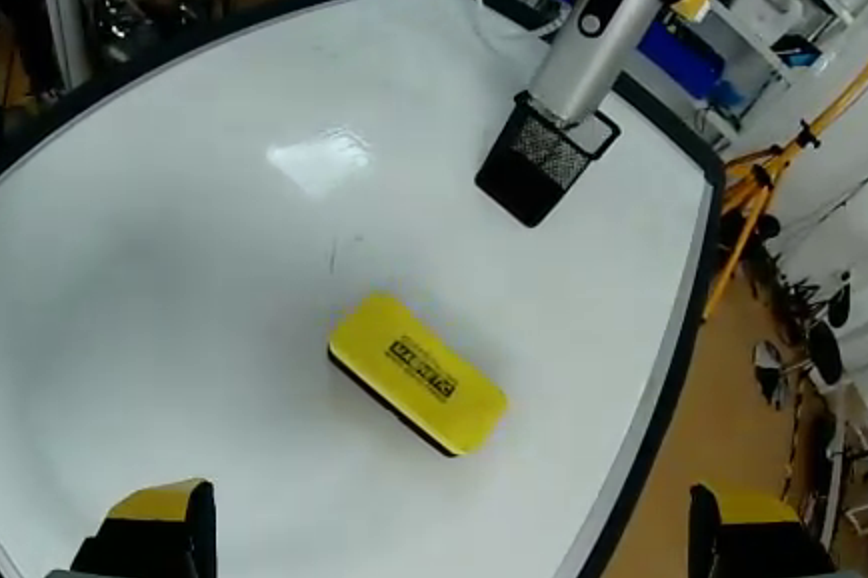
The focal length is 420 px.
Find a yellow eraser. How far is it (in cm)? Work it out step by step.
Location: (387, 349)
Opposite edges: (348, 316), (487, 437)
Size in pixels = √((487 − 348)² + (437 − 316)²) = 184 px
True size ≈ 10.9 cm
Distance from the camera = focal length × true size ÷ size in pixels = 420 × 10.9 ÷ 184 = 24.9 cm
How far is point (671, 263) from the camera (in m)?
0.420
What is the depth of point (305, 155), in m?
0.322
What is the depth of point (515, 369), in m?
0.299
